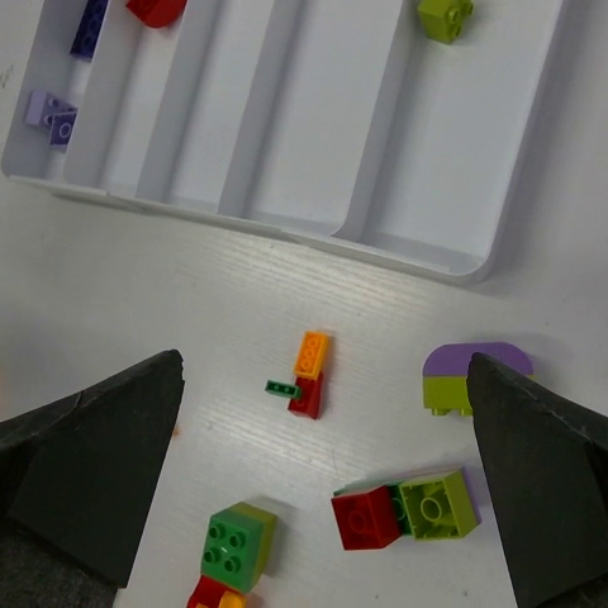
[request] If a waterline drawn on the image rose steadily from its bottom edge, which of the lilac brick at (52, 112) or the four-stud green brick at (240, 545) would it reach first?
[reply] The four-stud green brick
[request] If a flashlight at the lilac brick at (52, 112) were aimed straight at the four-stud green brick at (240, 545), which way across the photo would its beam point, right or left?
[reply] Right
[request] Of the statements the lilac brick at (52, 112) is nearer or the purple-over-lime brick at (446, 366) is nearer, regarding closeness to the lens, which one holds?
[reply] The purple-over-lime brick is nearer
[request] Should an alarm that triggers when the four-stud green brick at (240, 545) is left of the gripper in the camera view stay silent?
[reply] No
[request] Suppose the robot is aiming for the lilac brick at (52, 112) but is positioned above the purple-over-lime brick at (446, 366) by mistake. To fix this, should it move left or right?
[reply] Left
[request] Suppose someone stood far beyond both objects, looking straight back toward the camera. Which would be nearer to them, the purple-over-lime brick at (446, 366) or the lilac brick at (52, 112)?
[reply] The lilac brick
